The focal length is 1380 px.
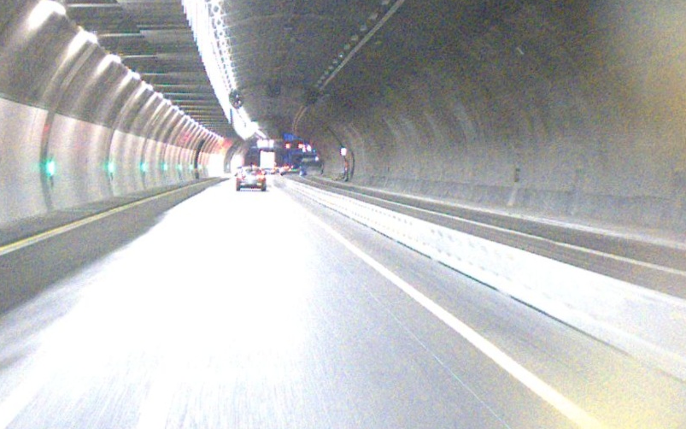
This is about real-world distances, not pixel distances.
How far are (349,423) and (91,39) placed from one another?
34639mm

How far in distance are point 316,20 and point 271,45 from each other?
1379 centimetres

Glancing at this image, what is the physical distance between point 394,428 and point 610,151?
33245 millimetres

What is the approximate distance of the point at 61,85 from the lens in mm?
41529

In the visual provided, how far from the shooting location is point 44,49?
1396 inches

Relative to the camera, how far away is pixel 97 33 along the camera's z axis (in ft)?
132

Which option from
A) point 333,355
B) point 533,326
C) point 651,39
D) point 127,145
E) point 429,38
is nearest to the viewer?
point 333,355

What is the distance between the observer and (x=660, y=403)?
9170mm

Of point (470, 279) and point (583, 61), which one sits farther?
point (583, 61)

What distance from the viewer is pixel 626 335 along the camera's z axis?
1183 centimetres

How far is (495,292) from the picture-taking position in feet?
55.6

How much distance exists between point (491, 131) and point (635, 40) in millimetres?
24238

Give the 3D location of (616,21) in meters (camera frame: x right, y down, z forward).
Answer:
(6.82, -4.60, 34.72)

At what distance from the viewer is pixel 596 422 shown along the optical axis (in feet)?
27.7

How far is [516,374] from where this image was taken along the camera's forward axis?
1023cm

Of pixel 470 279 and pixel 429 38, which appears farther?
pixel 429 38

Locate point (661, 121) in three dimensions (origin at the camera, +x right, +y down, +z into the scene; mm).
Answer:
(8069, -2255, 35347)

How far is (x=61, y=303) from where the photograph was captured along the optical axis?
15.0m

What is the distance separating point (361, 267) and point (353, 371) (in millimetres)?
10208

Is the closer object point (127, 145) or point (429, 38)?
point (429, 38)

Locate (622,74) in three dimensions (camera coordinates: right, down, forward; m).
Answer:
(7.47, -3.58, 37.25)

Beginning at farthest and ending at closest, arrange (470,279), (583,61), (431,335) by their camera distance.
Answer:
(583,61) > (470,279) > (431,335)

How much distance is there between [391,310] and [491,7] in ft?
99.2
